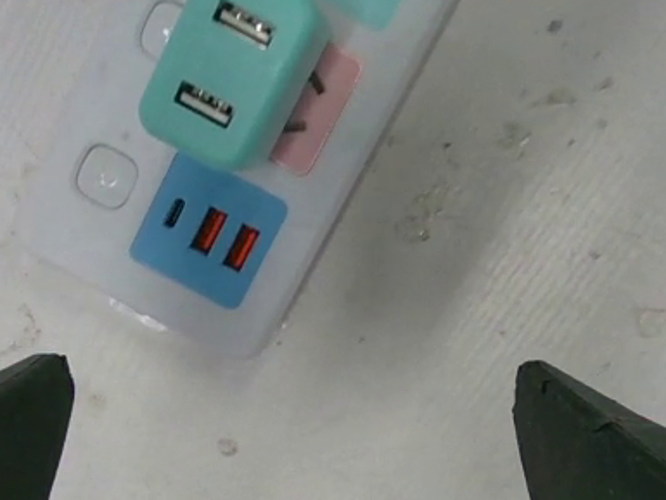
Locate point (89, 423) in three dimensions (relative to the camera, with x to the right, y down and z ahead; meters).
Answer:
(-0.082, 0.059, 0.248)

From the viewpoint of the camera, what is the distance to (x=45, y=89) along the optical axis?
0.751 ft

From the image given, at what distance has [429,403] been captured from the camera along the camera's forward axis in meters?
0.24

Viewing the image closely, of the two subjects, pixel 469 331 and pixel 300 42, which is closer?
pixel 300 42

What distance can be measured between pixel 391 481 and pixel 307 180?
0.363 ft

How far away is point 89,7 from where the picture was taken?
0.22 metres

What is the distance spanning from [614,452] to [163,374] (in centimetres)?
17.4

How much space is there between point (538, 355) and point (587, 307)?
21 mm

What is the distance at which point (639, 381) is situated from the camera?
0.24 m

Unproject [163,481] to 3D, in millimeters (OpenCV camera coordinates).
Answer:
(-58, 79, 251)

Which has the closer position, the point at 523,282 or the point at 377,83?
the point at 377,83

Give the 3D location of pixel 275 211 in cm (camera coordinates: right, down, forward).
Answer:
(-1.5, -1.0, 20.3)

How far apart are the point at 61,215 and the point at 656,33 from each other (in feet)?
0.58

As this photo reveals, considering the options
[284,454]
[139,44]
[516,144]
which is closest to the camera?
[139,44]

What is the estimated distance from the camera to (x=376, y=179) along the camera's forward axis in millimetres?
231

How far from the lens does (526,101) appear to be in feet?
0.74

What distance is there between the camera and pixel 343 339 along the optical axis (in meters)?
0.24

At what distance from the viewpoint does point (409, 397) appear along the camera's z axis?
243 millimetres

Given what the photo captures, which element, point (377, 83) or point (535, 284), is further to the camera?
point (535, 284)

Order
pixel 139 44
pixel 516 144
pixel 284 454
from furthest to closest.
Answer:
pixel 284 454
pixel 516 144
pixel 139 44

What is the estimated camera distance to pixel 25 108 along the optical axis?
0.755ft

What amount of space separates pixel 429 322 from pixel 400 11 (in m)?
0.10

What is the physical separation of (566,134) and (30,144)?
0.16 metres
